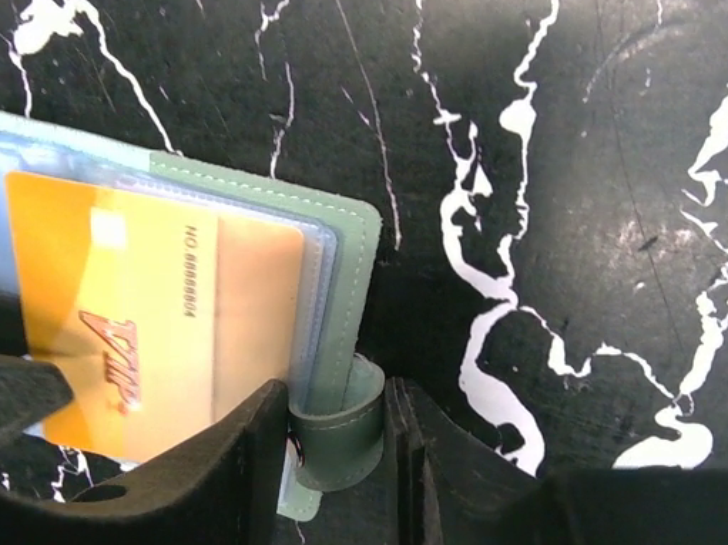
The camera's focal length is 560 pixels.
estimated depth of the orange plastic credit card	14 cm
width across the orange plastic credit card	7 cm
